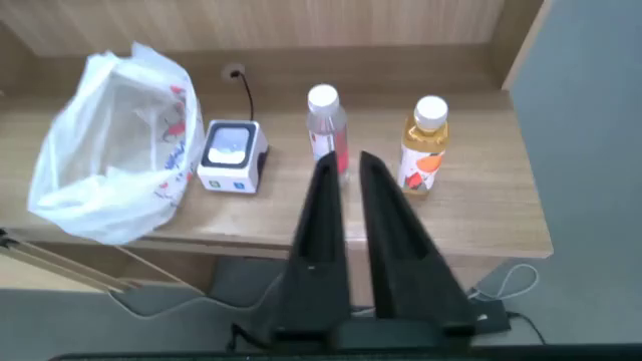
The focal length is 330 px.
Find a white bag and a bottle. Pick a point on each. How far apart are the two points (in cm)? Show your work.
White bag: at (114, 182), depth ≈ 50.8 cm
Bottle: at (424, 141), depth ≈ 42.5 cm
Offset across the image ≈ 46.2 cm
Depth offset = 50.8 - 42.5 = 8.3 cm
Straight-line distance = √(offset across the image² + depth offset²) = √(46.2² + 8.3²) = 46.9 cm
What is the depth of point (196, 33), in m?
0.658
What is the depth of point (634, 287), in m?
1.101
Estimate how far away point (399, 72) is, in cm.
69.2
